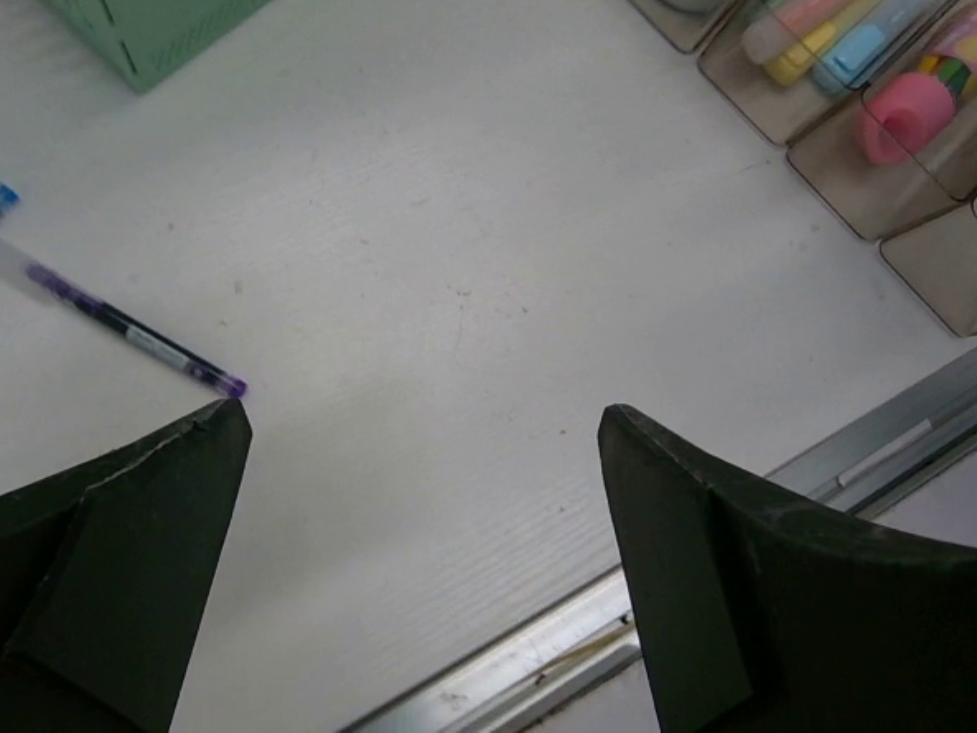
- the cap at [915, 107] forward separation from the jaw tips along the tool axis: 25.1 centimeters
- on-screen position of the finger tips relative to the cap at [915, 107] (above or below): Below
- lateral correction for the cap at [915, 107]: Right
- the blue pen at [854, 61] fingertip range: 39.8 centimeters
